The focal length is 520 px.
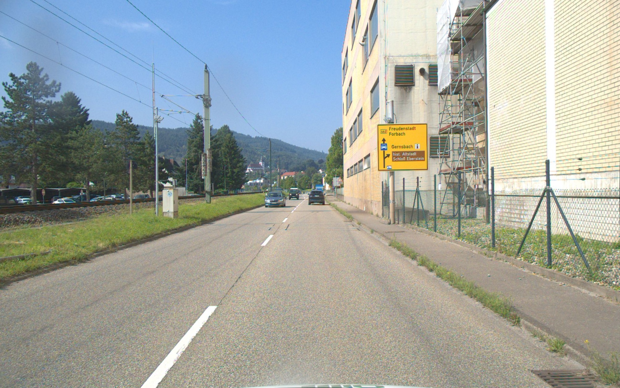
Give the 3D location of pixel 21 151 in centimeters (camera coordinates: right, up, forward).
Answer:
(-2588, 327, 4588)

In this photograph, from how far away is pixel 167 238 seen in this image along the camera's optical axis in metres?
17.9

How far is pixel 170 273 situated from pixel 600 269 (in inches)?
305

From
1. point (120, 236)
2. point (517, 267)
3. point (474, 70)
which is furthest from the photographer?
point (474, 70)

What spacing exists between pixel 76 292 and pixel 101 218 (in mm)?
13909

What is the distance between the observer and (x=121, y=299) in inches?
302

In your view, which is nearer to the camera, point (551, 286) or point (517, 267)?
point (551, 286)

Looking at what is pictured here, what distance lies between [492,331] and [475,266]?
174 inches

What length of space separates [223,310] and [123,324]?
4.27 ft

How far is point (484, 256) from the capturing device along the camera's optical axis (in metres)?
11.9

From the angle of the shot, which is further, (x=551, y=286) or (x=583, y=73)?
(x=583, y=73)

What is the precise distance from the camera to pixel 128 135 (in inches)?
2743

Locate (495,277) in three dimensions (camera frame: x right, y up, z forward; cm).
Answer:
(313, -143, 902)

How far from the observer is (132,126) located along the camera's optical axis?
70.1 m

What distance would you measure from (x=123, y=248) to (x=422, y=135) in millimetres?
13967

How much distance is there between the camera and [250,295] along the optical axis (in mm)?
8084

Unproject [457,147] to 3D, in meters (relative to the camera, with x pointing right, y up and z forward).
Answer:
(7.73, 2.23, 28.37)

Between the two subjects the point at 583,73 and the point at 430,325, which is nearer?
the point at 430,325

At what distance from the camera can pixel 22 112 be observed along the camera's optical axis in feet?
153

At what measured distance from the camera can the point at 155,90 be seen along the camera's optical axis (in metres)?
23.2

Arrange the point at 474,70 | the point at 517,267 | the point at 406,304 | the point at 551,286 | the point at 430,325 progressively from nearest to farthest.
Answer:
the point at 430,325 < the point at 406,304 < the point at 551,286 < the point at 517,267 < the point at 474,70

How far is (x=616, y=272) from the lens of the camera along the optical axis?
8.29 meters

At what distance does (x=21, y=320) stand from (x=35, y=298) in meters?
1.44
